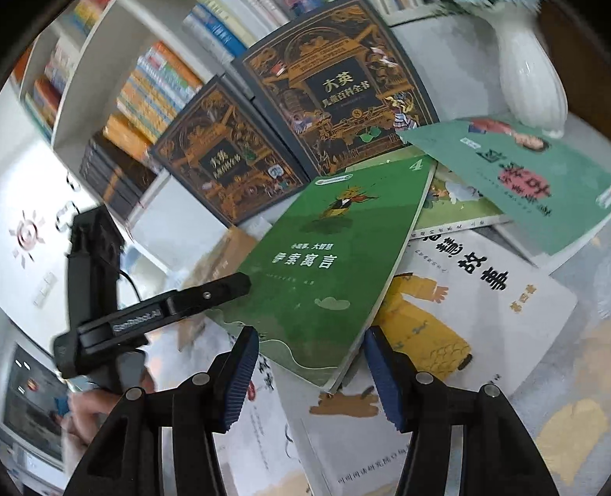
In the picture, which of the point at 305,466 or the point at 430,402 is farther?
the point at 305,466

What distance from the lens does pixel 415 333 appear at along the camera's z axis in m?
0.11

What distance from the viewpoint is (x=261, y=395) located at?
141 mm

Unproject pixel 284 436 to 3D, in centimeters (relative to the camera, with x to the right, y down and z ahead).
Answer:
(-1.3, 11.1, 10.9)

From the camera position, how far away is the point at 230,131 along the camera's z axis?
0.32 meters

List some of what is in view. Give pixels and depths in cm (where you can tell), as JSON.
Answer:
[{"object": "white picture book", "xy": [481, 306], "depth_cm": 10.0}, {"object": "bookshelf", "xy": [91, 92]}, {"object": "green paperback", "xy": [336, 260], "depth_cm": 17.3}, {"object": "teal book", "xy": [531, 178]}]

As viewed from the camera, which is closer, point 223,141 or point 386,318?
point 386,318

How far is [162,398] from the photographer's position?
0.06 meters

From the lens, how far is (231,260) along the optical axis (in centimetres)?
32.3

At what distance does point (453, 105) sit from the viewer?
0.25 m

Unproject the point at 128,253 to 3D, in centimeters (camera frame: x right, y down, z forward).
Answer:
(-46.5, 0.1, 50.7)

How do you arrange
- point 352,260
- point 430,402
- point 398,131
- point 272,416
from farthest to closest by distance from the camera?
point 398,131, point 352,260, point 272,416, point 430,402

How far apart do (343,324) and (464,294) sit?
72 mm

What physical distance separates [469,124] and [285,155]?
267 millimetres

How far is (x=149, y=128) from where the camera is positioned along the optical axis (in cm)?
38.9

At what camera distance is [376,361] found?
90mm

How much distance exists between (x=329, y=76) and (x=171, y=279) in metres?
0.55

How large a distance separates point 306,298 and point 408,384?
0.329 feet
